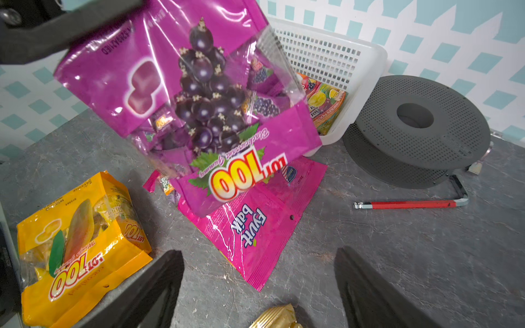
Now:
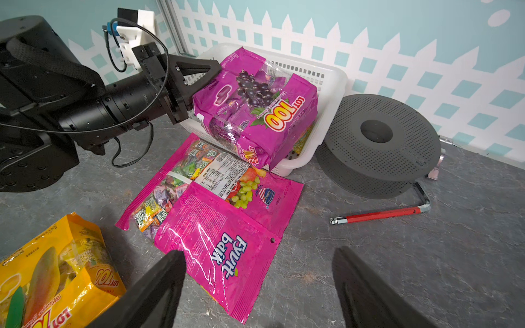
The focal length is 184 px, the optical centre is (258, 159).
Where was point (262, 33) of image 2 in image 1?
[295, 5]
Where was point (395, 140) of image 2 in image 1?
[436, 126]
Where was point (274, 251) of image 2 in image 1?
[292, 228]
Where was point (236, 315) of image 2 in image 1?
[252, 283]
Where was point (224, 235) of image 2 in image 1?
[244, 206]
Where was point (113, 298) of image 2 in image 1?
[139, 251]
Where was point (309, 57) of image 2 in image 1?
[344, 33]
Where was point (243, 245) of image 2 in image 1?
[262, 218]
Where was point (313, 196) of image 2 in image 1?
[336, 179]
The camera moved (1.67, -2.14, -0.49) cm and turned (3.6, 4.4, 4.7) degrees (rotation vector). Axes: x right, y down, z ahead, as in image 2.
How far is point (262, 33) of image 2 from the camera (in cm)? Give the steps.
Same point in image 1: (295, 5)
Lens distortion: small, but non-square pixels can throw off triangulation
Depth ~ 52.2 cm
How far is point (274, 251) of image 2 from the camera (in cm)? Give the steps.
Same point in image 1: (292, 228)
Lens distortion: small, but non-square pixels can throw off triangulation
Depth ~ 30.3 cm
